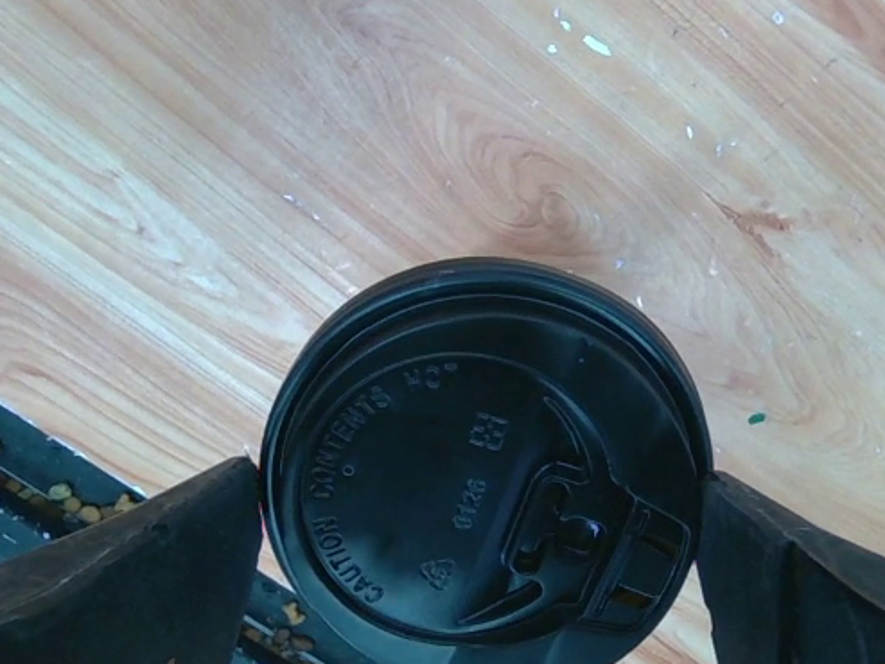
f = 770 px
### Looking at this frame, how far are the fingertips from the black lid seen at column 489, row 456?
Roughly 0.6 in.

